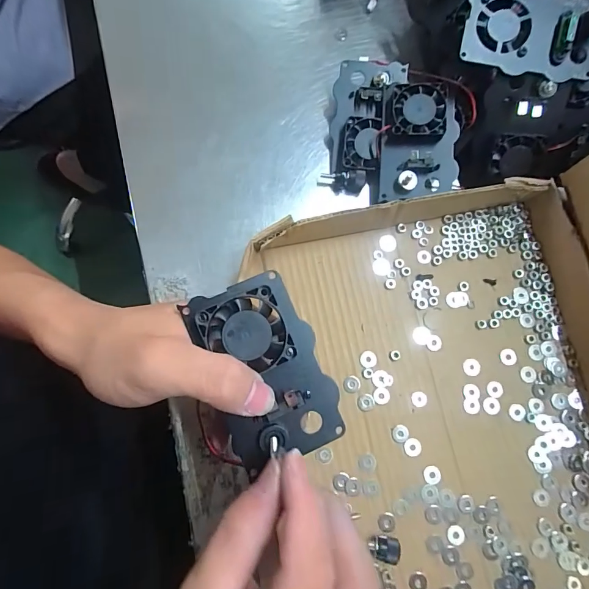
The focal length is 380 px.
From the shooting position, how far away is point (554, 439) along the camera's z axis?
272 millimetres

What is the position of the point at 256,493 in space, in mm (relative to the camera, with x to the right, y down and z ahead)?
(-16, 85, 162)

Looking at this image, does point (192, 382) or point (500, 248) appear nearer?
point (192, 382)

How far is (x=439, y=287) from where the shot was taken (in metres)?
0.291

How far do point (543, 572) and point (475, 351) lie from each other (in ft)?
0.493

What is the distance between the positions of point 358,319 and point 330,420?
107 mm

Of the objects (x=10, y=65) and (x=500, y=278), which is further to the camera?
(x=10, y=65)

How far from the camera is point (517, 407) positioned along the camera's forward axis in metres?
0.277

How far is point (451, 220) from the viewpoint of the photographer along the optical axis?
301 millimetres

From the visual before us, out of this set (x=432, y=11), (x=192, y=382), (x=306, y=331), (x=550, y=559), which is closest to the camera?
(x=192, y=382)

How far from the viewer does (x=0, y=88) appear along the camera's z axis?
508 mm

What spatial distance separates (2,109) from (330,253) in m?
0.545

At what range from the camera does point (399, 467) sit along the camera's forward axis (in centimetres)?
26.8

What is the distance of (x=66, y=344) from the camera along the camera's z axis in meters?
0.194

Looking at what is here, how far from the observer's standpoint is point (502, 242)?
29.8cm

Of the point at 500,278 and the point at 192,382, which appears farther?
the point at 500,278

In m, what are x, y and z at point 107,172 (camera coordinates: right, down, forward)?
(-0.423, -0.276, 0.866)

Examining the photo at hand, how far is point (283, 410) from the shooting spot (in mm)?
187

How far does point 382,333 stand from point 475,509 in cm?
13.4

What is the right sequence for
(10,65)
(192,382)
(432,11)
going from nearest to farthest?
1. (192,382)
2. (432,11)
3. (10,65)

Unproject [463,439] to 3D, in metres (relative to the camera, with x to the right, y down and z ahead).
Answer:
(0.121, 0.104, 0.273)

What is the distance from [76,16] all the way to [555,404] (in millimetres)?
751

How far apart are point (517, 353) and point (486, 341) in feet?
0.079
